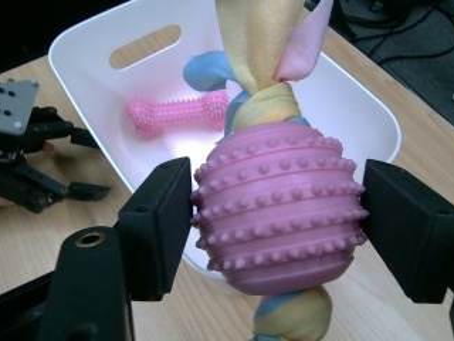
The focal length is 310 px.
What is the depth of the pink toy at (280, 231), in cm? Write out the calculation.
Physical span ≈ 4.5 cm
Edge pixels: (267, 124), (288, 291)
Span in pixels = √((288 − 267)² + (291 − 124)²) = 168 px
Depth = focal length × physical span ÷ span in pixels = 310 × 4.5 ÷ 168 = 8.3 cm
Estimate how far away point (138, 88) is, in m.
0.349
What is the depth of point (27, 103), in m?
0.262
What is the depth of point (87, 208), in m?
0.342
